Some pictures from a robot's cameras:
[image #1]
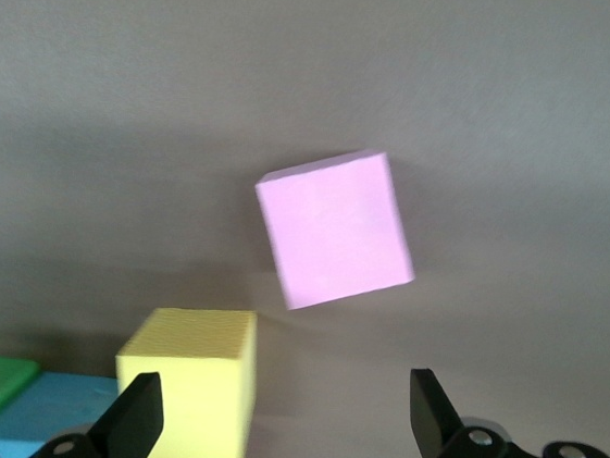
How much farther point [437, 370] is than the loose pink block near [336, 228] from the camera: 8 cm.
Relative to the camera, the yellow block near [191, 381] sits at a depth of 21 cm.
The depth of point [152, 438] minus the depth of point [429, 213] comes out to -11 cm.
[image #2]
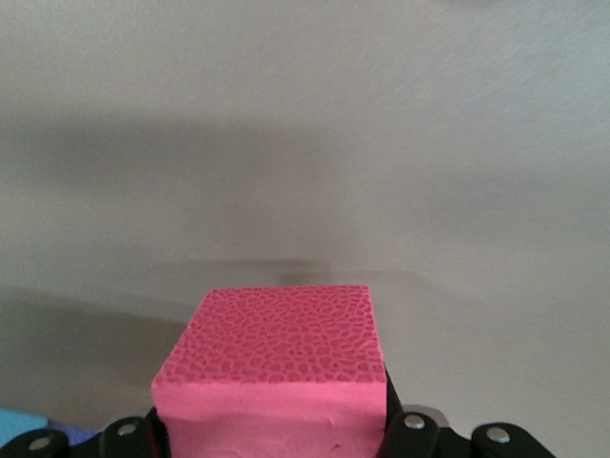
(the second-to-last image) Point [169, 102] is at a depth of 24 cm.
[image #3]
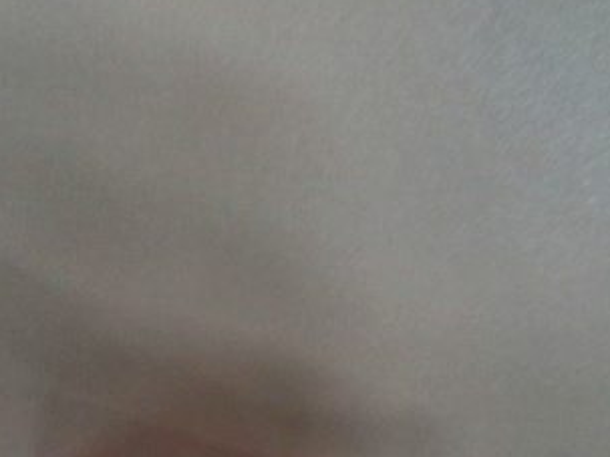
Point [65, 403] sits 18 cm from the camera.
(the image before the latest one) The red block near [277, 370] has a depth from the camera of 12 cm.
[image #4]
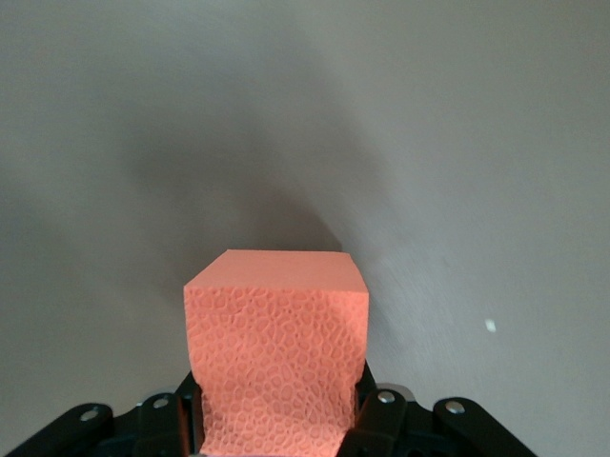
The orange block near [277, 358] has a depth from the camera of 12 cm.
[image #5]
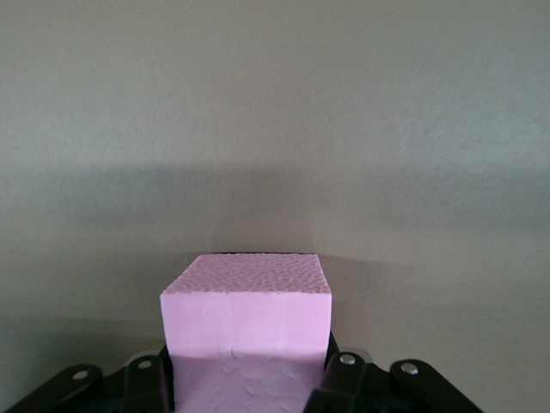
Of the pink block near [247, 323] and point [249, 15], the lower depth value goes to the pink block near [247, 323].
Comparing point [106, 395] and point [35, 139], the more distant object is point [35, 139].
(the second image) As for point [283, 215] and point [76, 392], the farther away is point [76, 392].
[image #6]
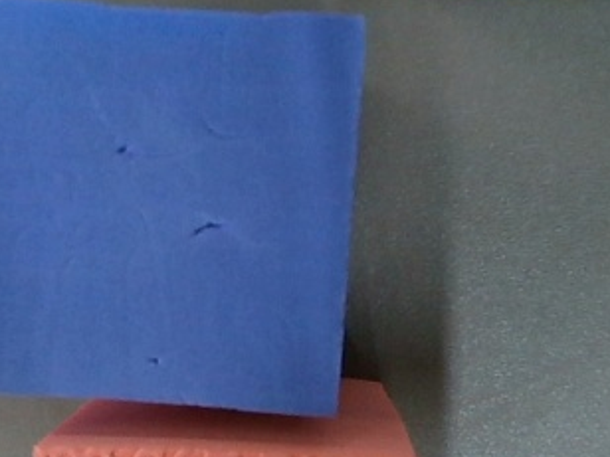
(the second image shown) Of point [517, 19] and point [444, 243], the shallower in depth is point [517, 19].
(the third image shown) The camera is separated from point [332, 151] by 17 cm.
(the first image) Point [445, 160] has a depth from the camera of 24 cm.
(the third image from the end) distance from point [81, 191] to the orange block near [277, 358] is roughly 14 cm
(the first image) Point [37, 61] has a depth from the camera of 24 cm.
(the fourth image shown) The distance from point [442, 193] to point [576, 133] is 7 cm.
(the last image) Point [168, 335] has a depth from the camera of 11 cm.
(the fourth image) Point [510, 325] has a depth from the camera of 19 cm.
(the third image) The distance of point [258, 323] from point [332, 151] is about 4 cm.
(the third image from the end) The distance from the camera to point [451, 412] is 10 cm.
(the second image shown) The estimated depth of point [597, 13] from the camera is 17 cm.
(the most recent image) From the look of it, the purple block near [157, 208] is 11 cm from the camera.
